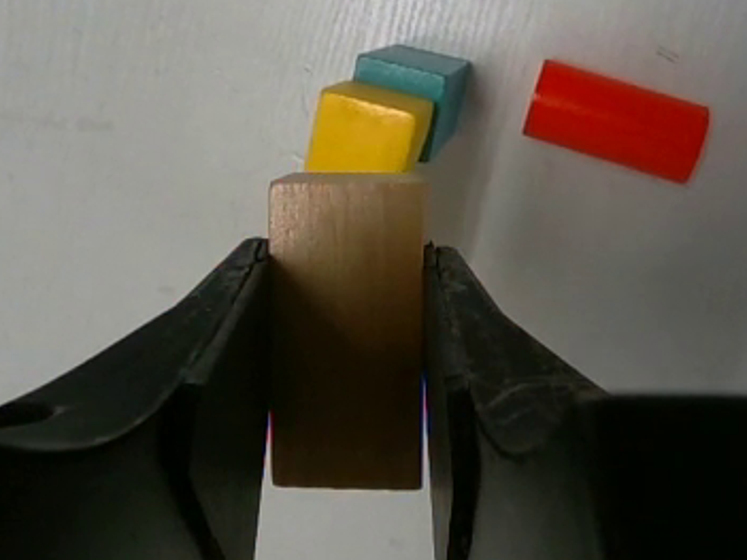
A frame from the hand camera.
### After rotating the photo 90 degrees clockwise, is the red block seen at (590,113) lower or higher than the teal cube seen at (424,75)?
lower

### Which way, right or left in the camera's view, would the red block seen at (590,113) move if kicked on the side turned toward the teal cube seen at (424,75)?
right

